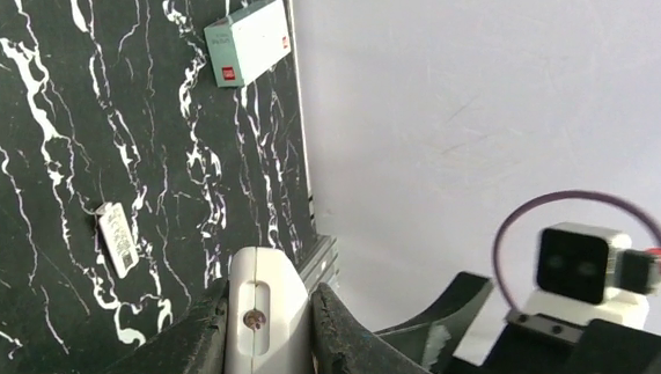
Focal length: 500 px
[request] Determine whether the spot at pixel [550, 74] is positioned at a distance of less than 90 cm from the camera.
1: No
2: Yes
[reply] 2
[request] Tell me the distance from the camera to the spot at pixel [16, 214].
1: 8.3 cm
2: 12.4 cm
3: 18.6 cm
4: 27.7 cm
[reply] 4
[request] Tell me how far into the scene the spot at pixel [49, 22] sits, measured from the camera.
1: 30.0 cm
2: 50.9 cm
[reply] 1
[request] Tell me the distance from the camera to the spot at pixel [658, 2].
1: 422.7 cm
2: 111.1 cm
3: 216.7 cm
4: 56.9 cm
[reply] 4
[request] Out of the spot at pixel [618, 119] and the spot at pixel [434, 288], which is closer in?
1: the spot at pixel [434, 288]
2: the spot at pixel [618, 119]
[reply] 2
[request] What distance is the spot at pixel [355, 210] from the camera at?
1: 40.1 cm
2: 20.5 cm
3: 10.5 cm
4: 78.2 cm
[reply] 4
